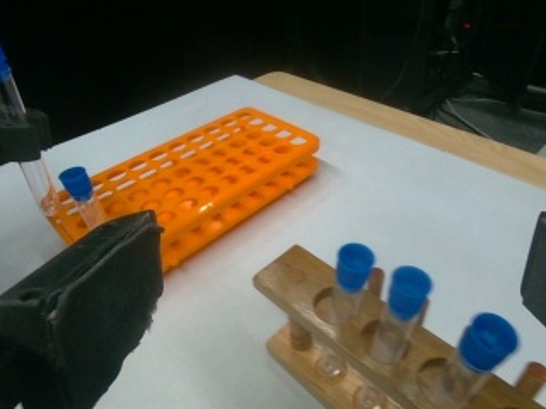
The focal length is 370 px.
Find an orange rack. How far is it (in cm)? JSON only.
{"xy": [203, 179], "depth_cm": 34.2}
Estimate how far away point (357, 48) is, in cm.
153.3
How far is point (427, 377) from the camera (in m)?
0.162
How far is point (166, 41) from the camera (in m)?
1.212
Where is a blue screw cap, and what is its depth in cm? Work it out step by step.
Pixel: (410, 287)
Edges: (403, 319), (415, 267)
Size in the image = √((415 − 403)² + (319 − 267)²) = 53 px
Actual size ≈ 2.2 cm
Depth = focal length × actual size ÷ size in the image = 370 × 2.2 ÷ 53 = 15.4 cm
